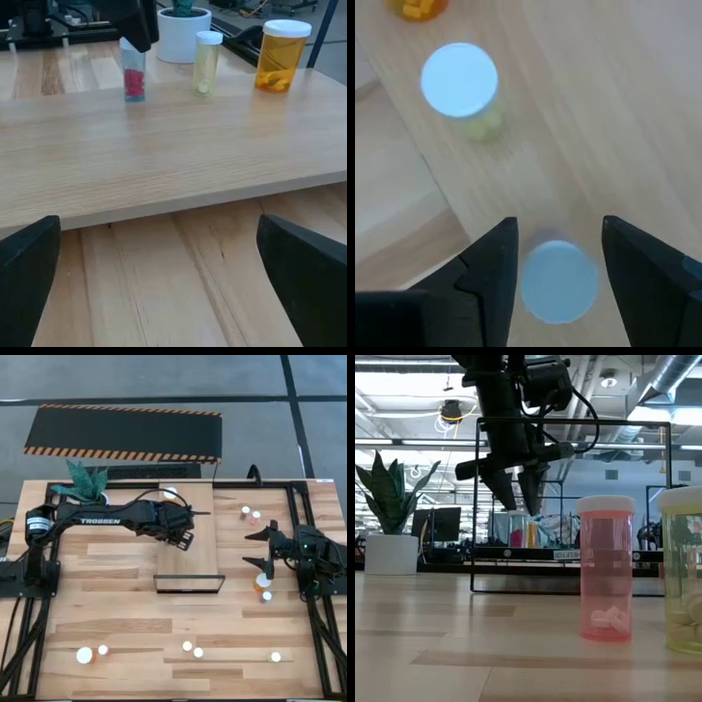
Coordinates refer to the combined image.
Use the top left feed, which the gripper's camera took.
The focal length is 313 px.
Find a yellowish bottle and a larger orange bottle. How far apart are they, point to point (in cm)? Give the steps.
Yellowish bottle: pixel (207, 62), depth ≈ 34.4 cm
Larger orange bottle: pixel (281, 56), depth ≈ 34.4 cm
Difference in the image plane ≈ 8.3 cm
Depth difference = 34.4 - 34.4 = 0.0 cm
Total distance = sqrt(difference in the image plane^2 + depth difference^2) = sqrt(8.3^2 + 0.0^2) = 8.3 cm
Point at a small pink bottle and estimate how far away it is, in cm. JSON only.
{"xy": [135, 81], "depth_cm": 33.8}
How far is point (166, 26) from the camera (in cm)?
57.1
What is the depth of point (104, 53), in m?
0.64
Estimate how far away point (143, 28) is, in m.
0.28
